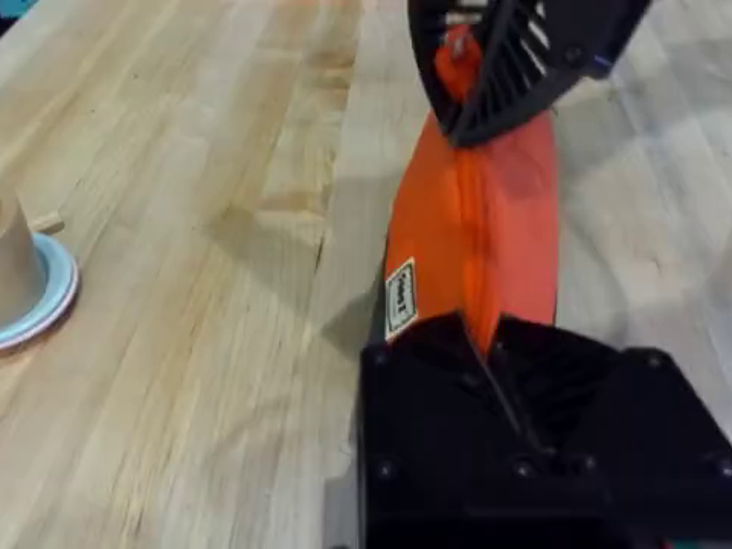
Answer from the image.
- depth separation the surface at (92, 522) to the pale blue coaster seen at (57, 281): 6.4 centimeters
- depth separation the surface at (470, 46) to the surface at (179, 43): 26.7 centimeters
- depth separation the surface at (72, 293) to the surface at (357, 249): 4.7 centimeters
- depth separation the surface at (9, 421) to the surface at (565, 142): 17.0 centimeters
